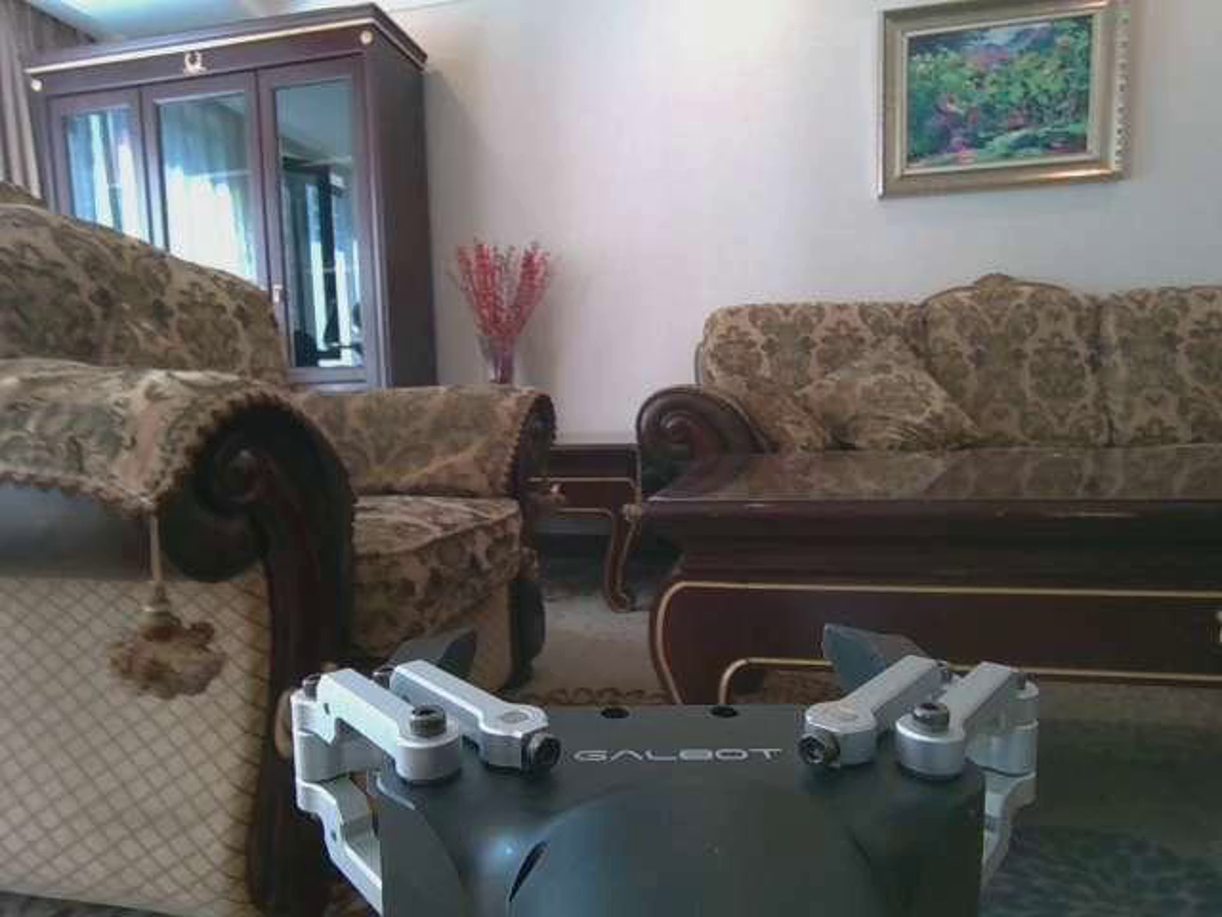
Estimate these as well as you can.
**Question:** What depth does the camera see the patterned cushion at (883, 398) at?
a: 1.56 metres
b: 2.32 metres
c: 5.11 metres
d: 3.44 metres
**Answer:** b: 2.32 metres

